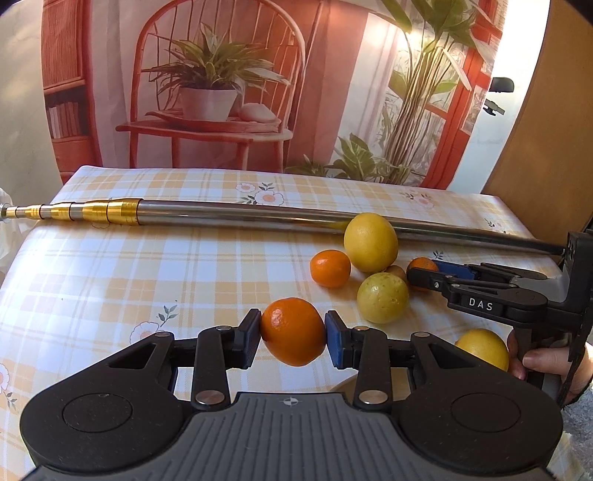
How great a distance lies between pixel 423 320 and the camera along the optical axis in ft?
0.833

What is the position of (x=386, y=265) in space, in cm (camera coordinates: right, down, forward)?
(9.5, 1.5, 26.6)

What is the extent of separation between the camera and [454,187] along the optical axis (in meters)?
0.750

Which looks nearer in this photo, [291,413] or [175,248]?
[291,413]

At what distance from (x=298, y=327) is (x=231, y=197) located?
25.4 cm

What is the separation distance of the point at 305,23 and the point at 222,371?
64.9 centimetres

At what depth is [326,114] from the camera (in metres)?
0.621

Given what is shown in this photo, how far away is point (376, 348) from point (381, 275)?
0.157 metres

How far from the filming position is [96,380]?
55 millimetres

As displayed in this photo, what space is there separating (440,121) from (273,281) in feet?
2.158

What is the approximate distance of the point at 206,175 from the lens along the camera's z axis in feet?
1.262

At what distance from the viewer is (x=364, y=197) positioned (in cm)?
41.1

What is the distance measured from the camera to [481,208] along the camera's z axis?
477 millimetres

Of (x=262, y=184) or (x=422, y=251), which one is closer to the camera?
(x=422, y=251)

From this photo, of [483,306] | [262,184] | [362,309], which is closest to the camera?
[483,306]

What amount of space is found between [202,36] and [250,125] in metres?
0.258

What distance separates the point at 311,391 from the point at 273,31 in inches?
25.33

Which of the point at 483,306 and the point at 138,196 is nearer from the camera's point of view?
the point at 483,306

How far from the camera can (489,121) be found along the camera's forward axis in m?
0.770

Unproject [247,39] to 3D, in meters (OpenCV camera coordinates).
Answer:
(-0.097, -0.460, 0.472)

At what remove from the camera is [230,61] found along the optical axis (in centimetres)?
50.6

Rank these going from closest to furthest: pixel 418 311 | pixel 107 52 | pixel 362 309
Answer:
pixel 362 309, pixel 418 311, pixel 107 52

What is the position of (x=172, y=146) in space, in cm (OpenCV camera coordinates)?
(-31.0, -27.1, 64.4)
